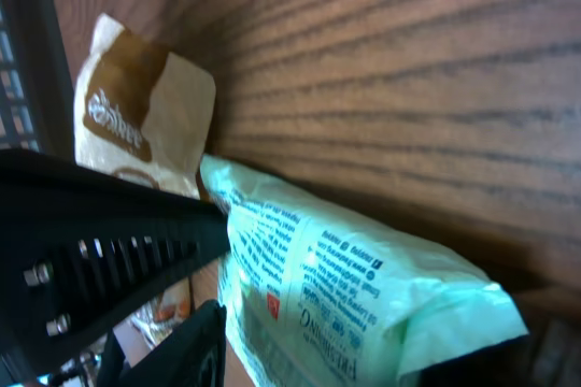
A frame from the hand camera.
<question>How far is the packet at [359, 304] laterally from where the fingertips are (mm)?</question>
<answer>10 millimetres right</answer>
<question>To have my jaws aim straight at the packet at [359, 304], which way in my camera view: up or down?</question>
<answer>up</answer>
